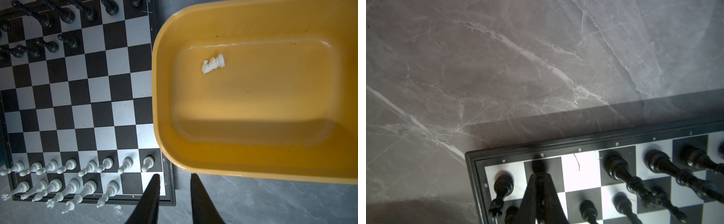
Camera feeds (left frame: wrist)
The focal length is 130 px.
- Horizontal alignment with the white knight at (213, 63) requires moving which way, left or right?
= right
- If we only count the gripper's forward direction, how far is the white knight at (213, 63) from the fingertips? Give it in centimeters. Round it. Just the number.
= 12
